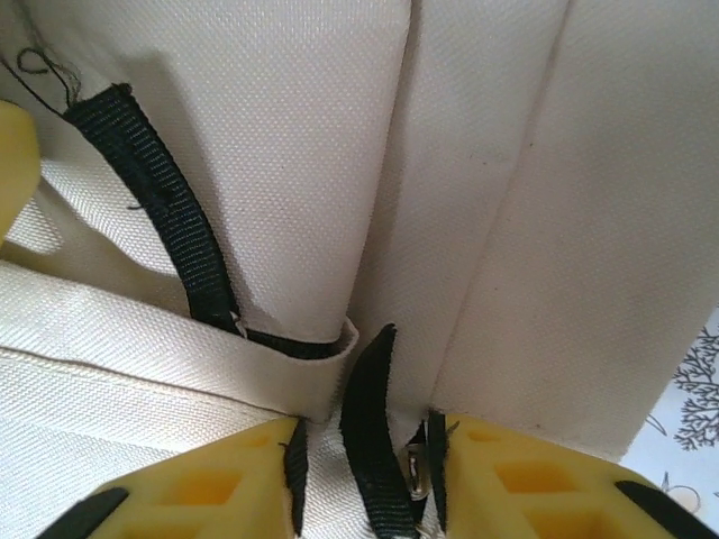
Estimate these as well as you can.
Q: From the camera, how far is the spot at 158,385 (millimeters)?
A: 90 millimeters
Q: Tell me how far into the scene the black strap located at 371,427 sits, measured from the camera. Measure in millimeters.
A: 93 millimeters
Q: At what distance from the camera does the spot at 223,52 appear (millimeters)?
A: 79 millimeters
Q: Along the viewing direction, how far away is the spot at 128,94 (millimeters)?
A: 81 millimeters
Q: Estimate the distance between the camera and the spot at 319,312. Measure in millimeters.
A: 86 millimeters
